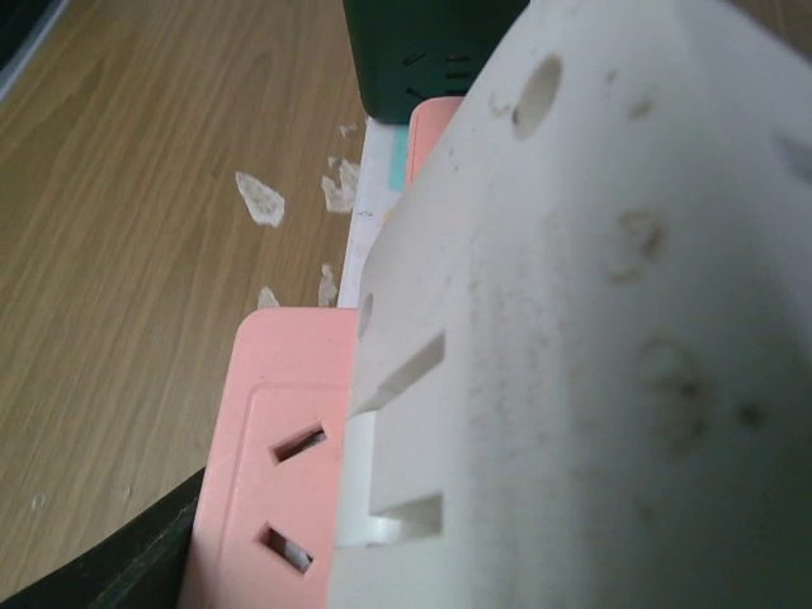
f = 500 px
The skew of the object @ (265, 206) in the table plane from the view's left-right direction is 48 degrees.
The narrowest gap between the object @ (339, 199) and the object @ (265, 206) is 1.6 cm.
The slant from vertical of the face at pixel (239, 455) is 87 degrees.
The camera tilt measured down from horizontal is 61 degrees.
